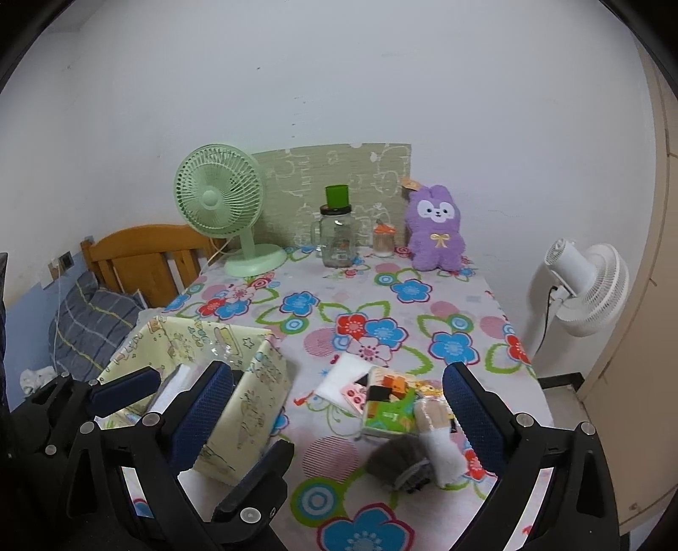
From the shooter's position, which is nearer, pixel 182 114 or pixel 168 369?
pixel 168 369

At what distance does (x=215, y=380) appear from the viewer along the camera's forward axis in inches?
3.57

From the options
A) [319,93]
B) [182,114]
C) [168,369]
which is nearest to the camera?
[168,369]

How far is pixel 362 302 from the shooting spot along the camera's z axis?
479 millimetres

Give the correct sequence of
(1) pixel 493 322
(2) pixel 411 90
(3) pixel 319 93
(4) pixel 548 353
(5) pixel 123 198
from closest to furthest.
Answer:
(1) pixel 493 322
(2) pixel 411 90
(3) pixel 319 93
(5) pixel 123 198
(4) pixel 548 353

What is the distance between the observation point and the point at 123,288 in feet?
3.056

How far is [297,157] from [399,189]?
280 millimetres

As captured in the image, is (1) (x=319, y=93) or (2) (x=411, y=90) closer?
(2) (x=411, y=90)

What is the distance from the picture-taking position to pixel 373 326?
1.368 ft

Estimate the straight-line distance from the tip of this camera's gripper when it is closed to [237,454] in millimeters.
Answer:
147

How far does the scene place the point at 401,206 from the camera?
649mm

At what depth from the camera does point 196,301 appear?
51.9cm

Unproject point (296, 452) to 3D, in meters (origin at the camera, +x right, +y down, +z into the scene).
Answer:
(-0.043, 0.174, 0.239)

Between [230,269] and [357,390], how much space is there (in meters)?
0.480

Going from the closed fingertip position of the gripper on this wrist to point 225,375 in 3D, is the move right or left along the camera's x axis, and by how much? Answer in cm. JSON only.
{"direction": "left", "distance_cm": 4.9}

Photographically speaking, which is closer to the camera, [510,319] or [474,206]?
[474,206]

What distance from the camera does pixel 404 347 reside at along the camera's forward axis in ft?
1.208

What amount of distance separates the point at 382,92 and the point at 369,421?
2.209ft

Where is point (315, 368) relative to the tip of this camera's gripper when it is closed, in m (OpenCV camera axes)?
(-0.030, 0.070, 0.217)

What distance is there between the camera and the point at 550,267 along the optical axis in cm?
51.9

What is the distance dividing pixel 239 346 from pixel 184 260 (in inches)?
26.73

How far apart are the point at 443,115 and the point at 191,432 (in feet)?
2.363

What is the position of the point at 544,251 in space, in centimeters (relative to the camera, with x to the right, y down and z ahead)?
(65.0, -12.3, 62.2)

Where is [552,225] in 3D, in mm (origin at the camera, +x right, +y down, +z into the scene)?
(656, -197, 576)

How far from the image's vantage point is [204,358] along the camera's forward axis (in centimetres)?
31.1

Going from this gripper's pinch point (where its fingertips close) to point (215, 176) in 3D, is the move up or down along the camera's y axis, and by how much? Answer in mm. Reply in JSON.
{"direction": "up", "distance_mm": 263}

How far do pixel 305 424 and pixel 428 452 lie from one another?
14.1cm
